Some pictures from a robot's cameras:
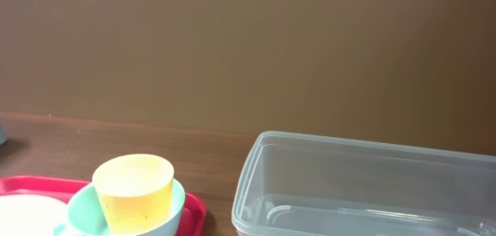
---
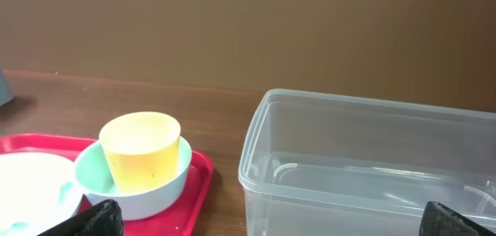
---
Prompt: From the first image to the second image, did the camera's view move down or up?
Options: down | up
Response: down

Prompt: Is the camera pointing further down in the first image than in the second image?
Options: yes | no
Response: no

